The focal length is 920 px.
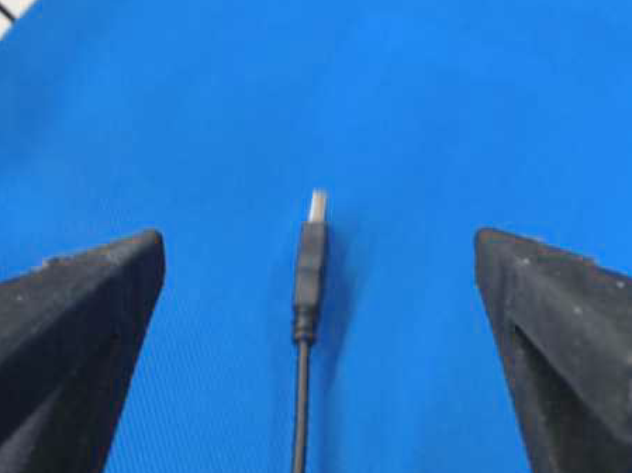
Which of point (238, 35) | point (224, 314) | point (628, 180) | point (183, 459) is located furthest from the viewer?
point (238, 35)

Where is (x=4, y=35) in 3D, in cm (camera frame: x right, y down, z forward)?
(-10.9, -7.0, 32.0)

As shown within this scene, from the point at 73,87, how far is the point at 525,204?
6.03 inches

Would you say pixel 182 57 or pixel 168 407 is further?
pixel 182 57

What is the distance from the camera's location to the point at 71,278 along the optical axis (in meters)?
0.117

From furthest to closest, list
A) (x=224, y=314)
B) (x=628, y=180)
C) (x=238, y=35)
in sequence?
1. (x=238, y=35)
2. (x=628, y=180)
3. (x=224, y=314)

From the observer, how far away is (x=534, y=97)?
1.024 feet

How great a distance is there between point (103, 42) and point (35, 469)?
0.234m

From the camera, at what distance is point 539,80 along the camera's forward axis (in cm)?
31.8

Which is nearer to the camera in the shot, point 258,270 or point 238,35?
point 258,270

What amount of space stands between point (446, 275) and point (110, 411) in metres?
0.152

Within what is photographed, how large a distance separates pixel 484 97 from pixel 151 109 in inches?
4.43

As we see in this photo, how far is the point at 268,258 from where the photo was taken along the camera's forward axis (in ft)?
0.881

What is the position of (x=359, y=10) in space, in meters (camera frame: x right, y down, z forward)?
(0.016, -0.083, 0.335)

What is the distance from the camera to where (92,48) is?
31.8cm

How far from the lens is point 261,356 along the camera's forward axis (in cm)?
24.9

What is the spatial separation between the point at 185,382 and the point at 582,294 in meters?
0.156

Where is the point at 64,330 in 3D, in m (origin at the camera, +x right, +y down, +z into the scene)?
(-0.029, 0.011, 0.105)

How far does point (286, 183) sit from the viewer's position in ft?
0.936

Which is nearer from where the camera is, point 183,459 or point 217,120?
point 183,459

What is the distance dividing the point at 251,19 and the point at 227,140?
0.197 ft

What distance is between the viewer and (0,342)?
92 millimetres

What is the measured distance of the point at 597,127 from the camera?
305 mm
